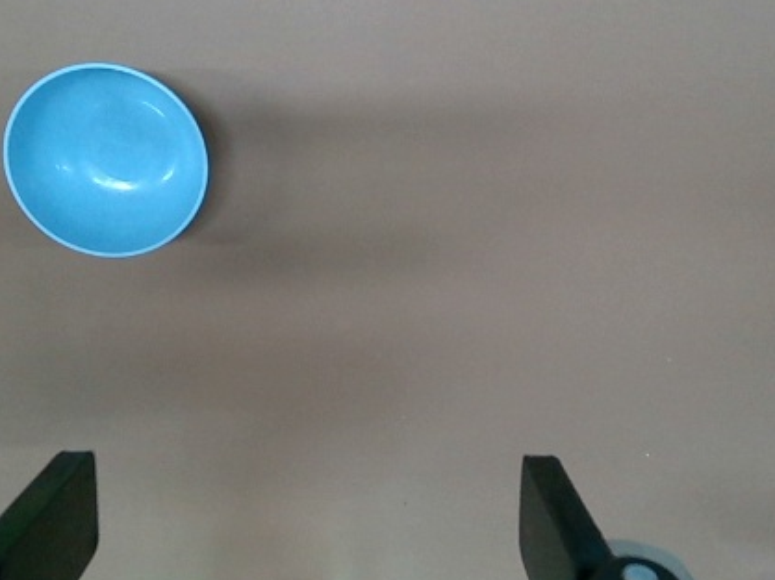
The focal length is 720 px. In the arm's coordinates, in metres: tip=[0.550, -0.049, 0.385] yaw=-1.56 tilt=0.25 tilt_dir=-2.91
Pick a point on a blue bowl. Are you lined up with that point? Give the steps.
Blue bowl: at (102, 145)
Where the gripper would land: (311, 109)
Gap right in the picture ≈ -0.153 m
Gap up in the picture ≈ -0.018 m
Picture right, in the arm's axes = (cos(yaw), sin(yaw)) = (cos(-1.56), sin(-1.56)) = (0.011, -1.000)
Picture up, in the arm's axes = (-sin(yaw), cos(yaw)) = (1.000, 0.011)
Move = gap right · picture right + gap up · picture up = -0.153 · (0.011, -1.000) + (-0.018) · (1.000, 0.011) = (-0.020, 0.153) m
New position = tip + move = (0.550, -0.049) + (-0.020, 0.153) = (0.530, 0.104) m
Length of the move = √((-0.020)² + 0.153²) = 0.154 m
Lined up (within 0.02 m)? 0.154 ≥ 0.02, so no
